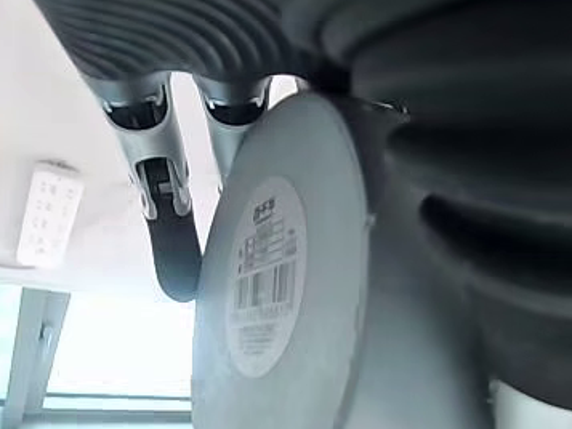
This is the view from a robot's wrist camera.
If I'm looking through this camera, how far away is the surface at 252,192, in cm? Roughly is fine. -> About 11 cm
Quick one: depth of the surface at 210,360, in cm? Roughly is fine. -> About 12 cm
If I'm looking through this camera, how far away is the surface at 164,135, in cm? Roughly is fine. -> About 14 cm
What's the z-distance of the surface at 292,308 from the camera, in cm? Roughly is fine. -> About 9 cm
How far back from the lens is the surface at 535,335, in cm? Roughly is fine. -> About 6 cm
Between the surface at 292,308 and the surface at 164,135, how far is it, in cm? Roughly is fine. -> About 7 cm
What distance separates the surface at 149,10 from the camera, in cm? Roughly is fine. -> About 9 cm
